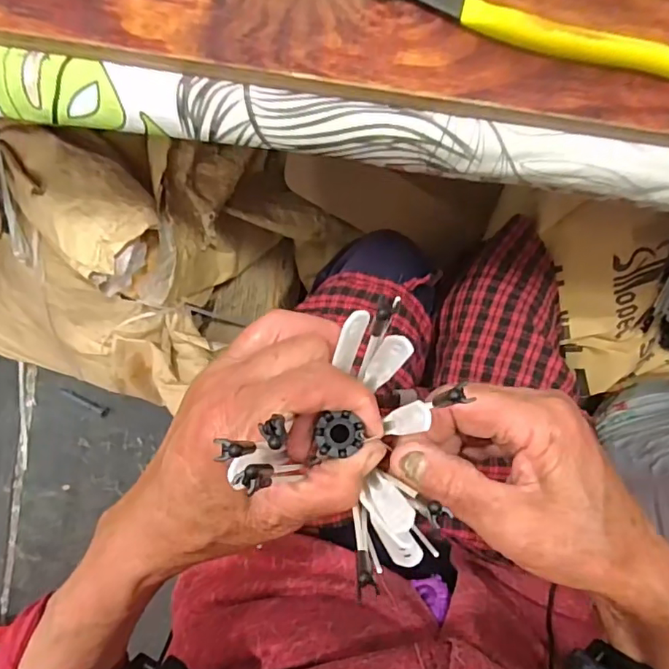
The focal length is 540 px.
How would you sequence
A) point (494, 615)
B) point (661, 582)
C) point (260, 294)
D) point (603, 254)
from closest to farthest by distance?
point (661, 582)
point (494, 615)
point (603, 254)
point (260, 294)

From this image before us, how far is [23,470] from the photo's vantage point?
3.357 feet

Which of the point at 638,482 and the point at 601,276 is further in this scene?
the point at 638,482

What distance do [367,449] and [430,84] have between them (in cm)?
19.1

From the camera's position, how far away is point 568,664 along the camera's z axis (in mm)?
258

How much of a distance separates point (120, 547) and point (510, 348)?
0.39 m

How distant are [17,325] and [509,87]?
77.7 cm

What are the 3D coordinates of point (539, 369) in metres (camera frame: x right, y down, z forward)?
(0.197, 0.036, 0.499)

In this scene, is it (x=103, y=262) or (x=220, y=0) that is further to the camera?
(x=103, y=262)

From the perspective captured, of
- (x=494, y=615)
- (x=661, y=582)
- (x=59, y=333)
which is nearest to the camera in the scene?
(x=661, y=582)

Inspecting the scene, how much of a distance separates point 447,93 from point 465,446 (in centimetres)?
18.4

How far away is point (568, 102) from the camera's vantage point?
29.2 cm

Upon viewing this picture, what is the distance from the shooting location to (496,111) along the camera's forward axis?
30.1cm

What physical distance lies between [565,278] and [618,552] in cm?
45.5

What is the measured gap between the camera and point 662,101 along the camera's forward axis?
11.36 inches

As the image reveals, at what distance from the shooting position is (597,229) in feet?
1.91

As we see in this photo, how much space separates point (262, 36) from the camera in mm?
307

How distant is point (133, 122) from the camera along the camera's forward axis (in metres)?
0.34

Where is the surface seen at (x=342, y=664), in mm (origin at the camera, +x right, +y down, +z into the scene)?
(4, 172, 255)

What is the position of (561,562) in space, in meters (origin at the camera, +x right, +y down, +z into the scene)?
(0.095, 0.096, 0.206)

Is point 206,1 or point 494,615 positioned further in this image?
point 494,615

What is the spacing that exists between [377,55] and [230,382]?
0.19 m

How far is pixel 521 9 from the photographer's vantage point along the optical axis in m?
0.29
